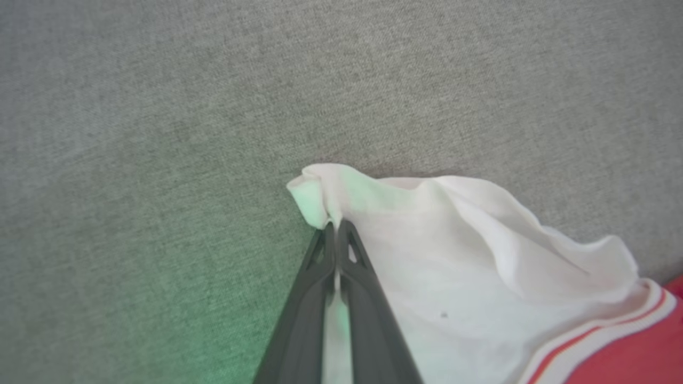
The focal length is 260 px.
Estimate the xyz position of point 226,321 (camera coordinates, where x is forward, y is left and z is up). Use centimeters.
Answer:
(9.8, 4.4, -5.2)

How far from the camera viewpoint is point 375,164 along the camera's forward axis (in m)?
0.106

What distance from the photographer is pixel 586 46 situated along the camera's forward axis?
0.119m

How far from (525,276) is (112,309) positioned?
159 mm

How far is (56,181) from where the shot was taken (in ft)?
0.319

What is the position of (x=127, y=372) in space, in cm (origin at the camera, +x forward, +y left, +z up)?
(9.5, 8.2, -7.2)

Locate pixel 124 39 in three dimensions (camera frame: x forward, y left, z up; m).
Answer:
(0.104, 0.090, 0.060)

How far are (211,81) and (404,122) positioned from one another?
7.9cm

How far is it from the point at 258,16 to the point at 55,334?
151 millimetres

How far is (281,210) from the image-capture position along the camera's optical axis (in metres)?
0.101

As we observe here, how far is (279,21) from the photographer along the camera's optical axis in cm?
10.9

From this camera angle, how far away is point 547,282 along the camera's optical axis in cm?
10.1

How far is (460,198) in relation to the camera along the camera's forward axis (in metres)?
0.099

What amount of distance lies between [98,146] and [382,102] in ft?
0.373

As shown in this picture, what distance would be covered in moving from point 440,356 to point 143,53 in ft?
0.557

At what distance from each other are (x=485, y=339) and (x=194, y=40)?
16.8 centimetres

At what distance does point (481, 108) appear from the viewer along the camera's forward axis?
0.363ft

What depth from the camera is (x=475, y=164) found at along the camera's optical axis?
10.9cm
